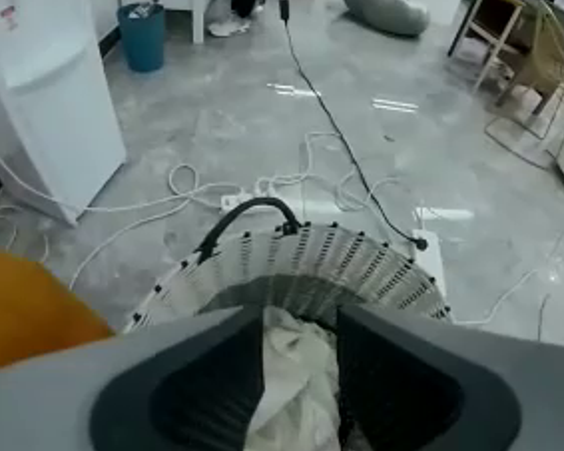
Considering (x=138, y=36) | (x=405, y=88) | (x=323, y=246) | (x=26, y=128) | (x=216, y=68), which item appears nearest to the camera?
(x=323, y=246)

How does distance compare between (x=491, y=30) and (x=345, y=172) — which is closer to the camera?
(x=345, y=172)

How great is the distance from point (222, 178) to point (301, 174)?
26.1 cm

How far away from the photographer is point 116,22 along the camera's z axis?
4.087ft

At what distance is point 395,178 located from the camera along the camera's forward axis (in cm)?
103.8

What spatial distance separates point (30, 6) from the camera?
374 millimetres

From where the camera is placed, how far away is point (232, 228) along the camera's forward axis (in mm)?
836

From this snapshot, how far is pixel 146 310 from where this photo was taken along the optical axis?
0.973 feet

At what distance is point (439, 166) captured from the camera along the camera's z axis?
1.12 meters

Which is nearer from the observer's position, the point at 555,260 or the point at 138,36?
the point at 555,260

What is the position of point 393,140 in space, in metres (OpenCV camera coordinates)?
(0.468, -0.343, 1.166)

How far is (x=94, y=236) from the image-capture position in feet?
2.49

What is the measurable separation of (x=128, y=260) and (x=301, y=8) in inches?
89.63

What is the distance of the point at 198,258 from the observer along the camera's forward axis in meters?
0.35

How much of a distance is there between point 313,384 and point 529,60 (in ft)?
6.03

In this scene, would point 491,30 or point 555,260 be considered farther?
point 491,30

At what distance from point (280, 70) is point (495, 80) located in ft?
5.66

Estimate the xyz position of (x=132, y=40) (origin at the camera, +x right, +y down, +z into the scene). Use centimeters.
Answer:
(-66.8, -77.1, 107.0)

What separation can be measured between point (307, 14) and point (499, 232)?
2017 mm

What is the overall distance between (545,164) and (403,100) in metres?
0.88

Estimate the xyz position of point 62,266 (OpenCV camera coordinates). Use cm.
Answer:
(-56.3, 12.7, 70.1)

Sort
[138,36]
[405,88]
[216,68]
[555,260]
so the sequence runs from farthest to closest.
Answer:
[405,88] → [216,68] → [138,36] → [555,260]

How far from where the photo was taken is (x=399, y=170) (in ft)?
3.50
